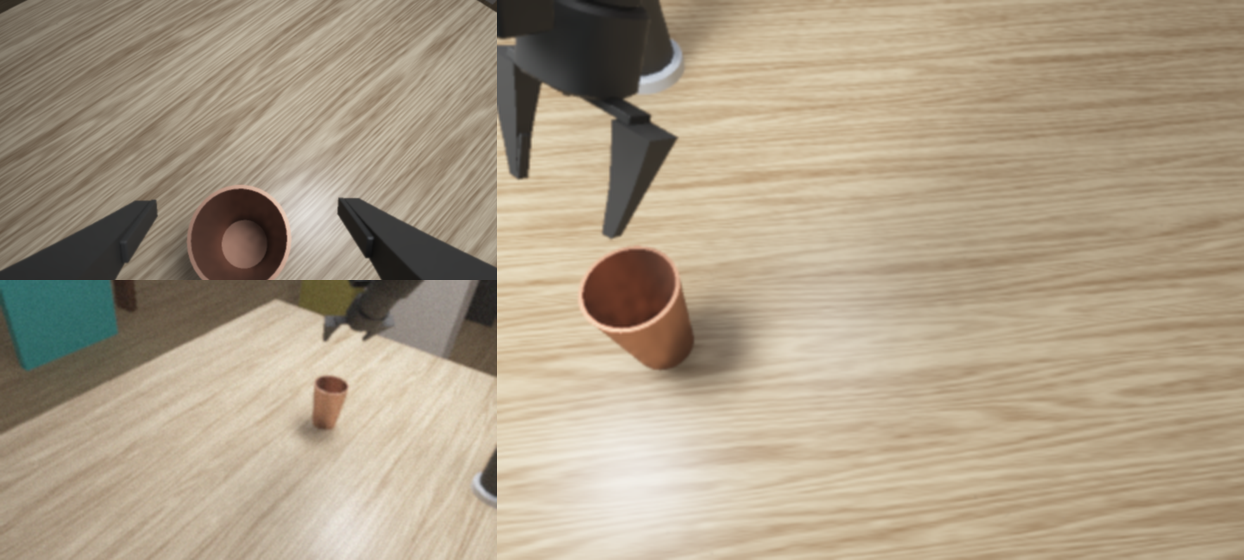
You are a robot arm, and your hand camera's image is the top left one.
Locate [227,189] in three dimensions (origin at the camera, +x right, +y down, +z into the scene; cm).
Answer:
(-1.7, 4.0, 24.2)

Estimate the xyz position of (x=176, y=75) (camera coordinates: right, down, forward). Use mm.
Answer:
(-103, -92, 419)

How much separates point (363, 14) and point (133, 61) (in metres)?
0.361

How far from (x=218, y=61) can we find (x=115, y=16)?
18.6 centimetres

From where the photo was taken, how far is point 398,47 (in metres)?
0.429

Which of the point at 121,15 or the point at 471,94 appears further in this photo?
the point at 121,15

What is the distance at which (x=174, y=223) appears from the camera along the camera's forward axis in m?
0.341

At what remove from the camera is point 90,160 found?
1.226 ft

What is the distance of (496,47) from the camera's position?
1.391 feet

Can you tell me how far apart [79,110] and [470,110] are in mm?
529

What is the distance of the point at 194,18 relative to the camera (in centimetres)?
45.9

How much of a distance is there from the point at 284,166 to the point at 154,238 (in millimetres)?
173

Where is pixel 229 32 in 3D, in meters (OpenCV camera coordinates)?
(-0.028, -0.164, 0.447)

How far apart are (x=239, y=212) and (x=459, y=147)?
11.57 inches

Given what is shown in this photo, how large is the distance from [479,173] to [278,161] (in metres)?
0.249

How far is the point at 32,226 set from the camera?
345mm

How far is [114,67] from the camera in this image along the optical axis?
427 mm

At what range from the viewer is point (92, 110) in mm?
401

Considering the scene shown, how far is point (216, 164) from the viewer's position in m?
0.367
